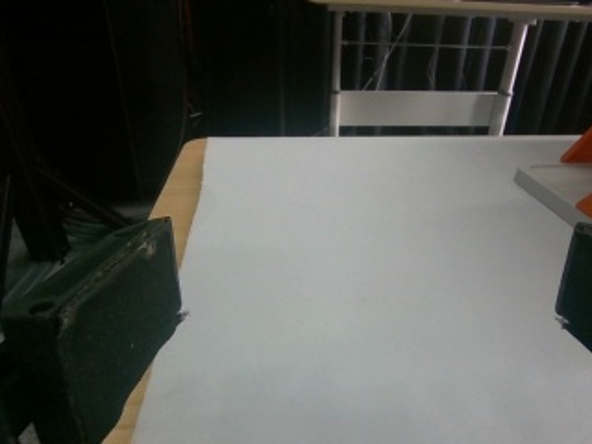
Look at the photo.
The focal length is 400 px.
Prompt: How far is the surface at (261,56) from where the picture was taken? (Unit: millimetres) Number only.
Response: 1096

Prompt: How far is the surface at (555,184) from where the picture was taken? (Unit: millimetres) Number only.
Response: 293

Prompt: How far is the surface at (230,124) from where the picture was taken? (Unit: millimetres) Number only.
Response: 1166

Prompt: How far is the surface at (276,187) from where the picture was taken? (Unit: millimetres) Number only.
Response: 319

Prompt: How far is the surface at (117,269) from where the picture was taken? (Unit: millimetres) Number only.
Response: 72

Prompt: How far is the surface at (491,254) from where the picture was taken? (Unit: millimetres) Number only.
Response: 232

